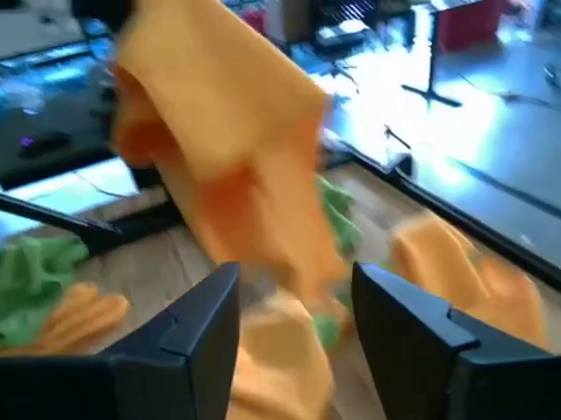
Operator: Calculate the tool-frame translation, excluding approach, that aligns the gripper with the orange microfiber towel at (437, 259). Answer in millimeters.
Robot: right 193 millimeters; down 158 millimeters
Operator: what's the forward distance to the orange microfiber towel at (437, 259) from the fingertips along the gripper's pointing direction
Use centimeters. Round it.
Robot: 31 centimeters
